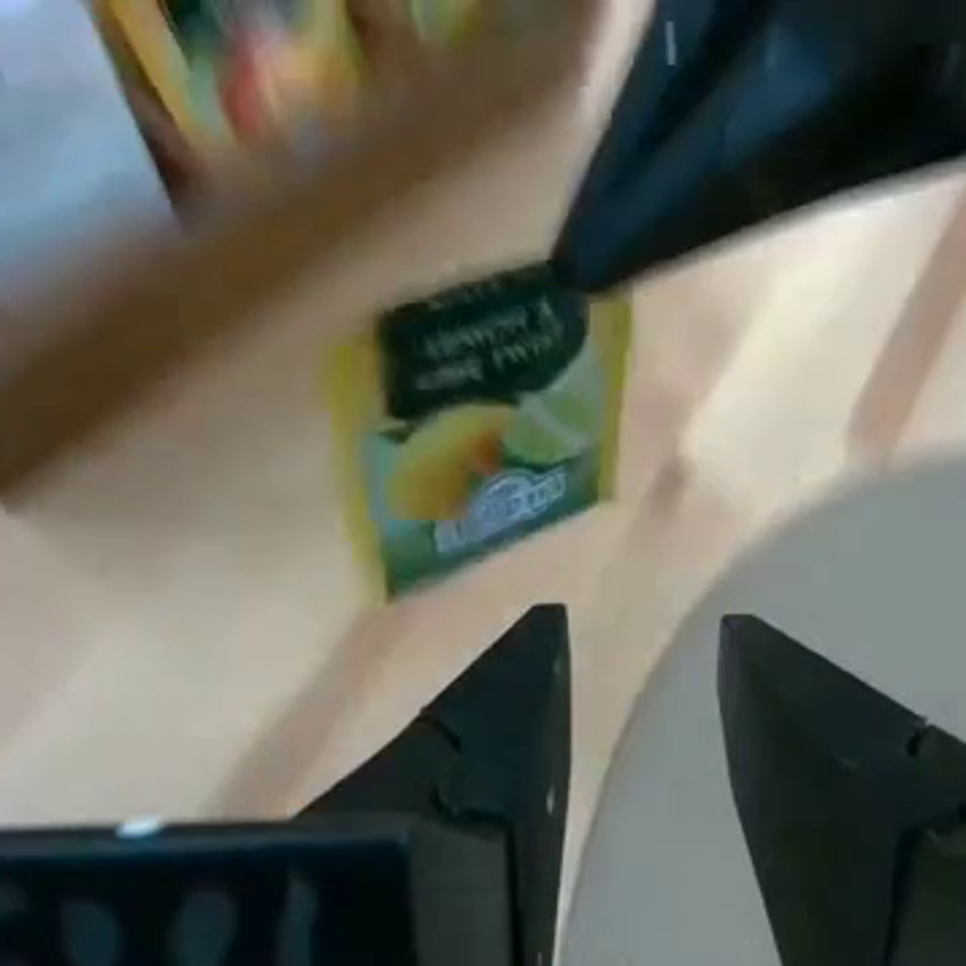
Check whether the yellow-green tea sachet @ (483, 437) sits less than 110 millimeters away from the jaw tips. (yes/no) yes
